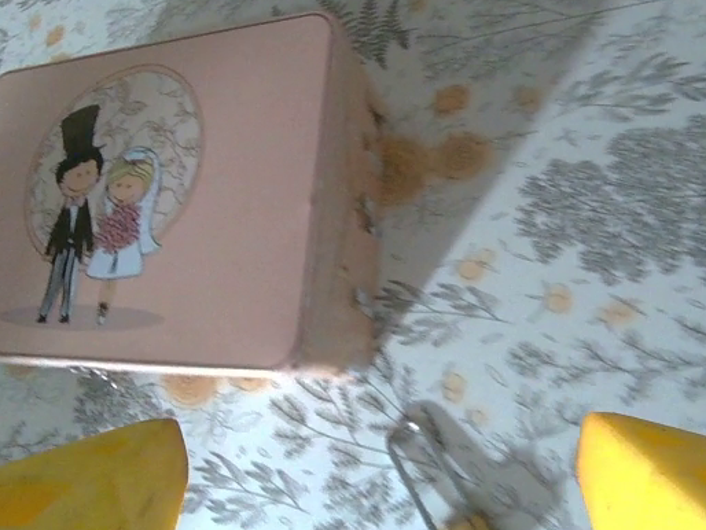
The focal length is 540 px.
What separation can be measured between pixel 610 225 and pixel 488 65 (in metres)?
0.121

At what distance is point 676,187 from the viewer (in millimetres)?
259

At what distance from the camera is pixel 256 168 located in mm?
248

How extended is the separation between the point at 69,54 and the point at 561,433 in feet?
1.532

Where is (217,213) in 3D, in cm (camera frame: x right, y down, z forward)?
(-6.2, -2.4, 24.9)

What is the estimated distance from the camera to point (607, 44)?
11.39 inches

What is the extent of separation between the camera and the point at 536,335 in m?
0.267

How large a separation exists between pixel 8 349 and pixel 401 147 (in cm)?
23.4

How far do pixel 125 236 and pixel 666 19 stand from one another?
30.8cm

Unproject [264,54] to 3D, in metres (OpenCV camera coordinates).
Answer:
(-0.044, -0.105, 0.263)

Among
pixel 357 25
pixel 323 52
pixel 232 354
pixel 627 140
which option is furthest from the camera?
pixel 357 25

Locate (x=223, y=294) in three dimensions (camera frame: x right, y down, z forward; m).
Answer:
(-0.056, 0.013, 0.237)

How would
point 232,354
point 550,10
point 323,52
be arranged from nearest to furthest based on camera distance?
point 232,354 < point 323,52 < point 550,10

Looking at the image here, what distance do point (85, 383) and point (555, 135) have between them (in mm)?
331

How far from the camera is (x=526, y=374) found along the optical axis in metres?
0.264

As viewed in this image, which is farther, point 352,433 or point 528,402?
point 352,433

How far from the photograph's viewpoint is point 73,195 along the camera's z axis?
28.2 cm

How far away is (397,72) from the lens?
0.334m

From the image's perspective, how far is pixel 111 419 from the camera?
0.347 m

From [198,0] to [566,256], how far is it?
13.29 inches

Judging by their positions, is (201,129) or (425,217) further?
(425,217)

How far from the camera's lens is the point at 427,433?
0.274 m

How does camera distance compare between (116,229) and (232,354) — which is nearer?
(232,354)
